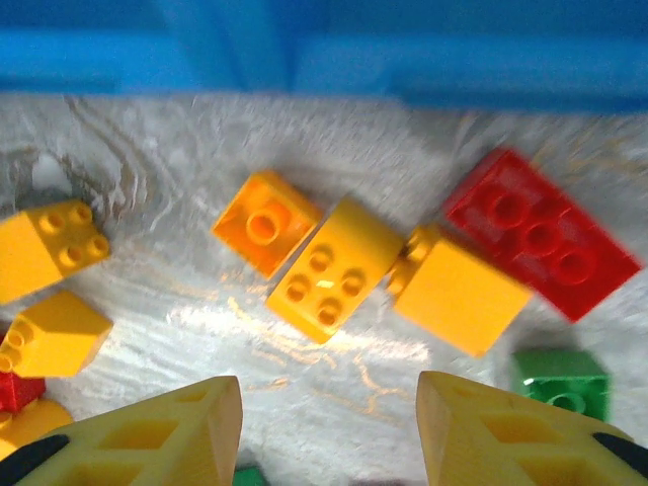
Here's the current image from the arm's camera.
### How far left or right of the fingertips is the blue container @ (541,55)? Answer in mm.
53 millimeters right

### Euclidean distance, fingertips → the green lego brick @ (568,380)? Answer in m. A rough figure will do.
about 0.12 meters

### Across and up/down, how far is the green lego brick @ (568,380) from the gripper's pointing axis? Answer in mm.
97 millimeters right, 46 millimeters down

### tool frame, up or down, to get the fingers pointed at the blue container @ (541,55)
up

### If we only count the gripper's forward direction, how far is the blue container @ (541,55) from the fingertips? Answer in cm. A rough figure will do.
about 4 centimeters

